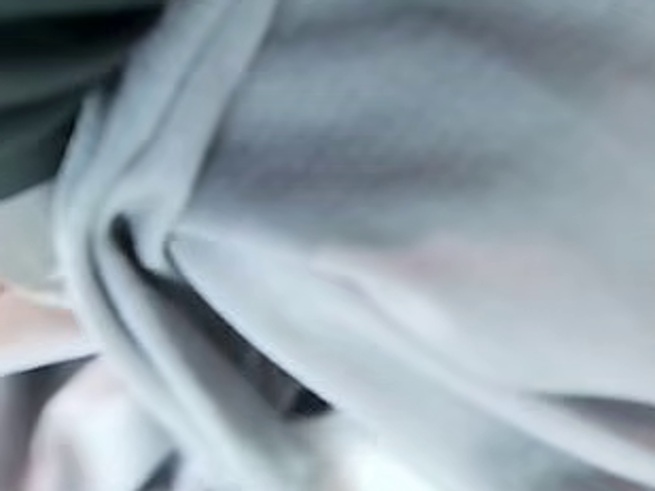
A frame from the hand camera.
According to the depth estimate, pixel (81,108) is 0.076 m from the camera.
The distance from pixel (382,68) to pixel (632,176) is 0.035 m.
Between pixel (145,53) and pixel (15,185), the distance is 0.025 m.
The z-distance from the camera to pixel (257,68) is 0.074 m.
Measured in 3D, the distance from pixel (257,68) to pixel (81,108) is 0.021 m.
